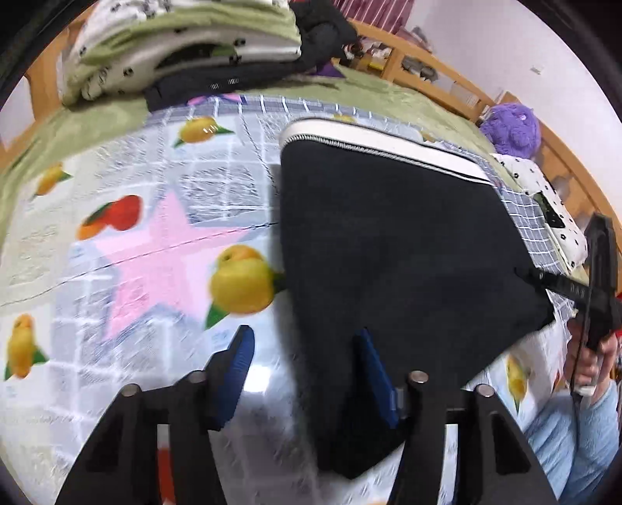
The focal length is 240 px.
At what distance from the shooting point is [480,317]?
0.161m

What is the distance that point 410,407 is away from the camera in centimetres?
6.3

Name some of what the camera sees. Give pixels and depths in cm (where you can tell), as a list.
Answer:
- folded black pants [393,249]: 17.3 cm
- light blue sleeve [594,435]
- fruit-printed cloth [163,249]: 17.8 cm

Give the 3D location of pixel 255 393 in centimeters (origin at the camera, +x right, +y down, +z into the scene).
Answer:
(-3.4, 8.2, 14.1)

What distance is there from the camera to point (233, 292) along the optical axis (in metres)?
0.175

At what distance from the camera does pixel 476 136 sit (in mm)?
854

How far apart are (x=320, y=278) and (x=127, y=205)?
21.0cm

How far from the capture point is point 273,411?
13.7 centimetres

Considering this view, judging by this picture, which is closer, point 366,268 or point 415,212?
point 366,268

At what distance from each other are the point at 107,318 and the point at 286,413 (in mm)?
152

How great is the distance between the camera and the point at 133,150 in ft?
0.739

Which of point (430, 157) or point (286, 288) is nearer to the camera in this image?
point (286, 288)

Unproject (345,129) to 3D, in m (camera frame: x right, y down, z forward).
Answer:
(0.038, -0.142, 0.211)

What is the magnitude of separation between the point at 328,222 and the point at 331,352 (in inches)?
3.51

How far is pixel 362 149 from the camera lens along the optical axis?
0.209m

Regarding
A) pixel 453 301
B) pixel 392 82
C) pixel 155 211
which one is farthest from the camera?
pixel 392 82

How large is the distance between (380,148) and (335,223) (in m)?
0.115

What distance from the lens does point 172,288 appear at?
163mm
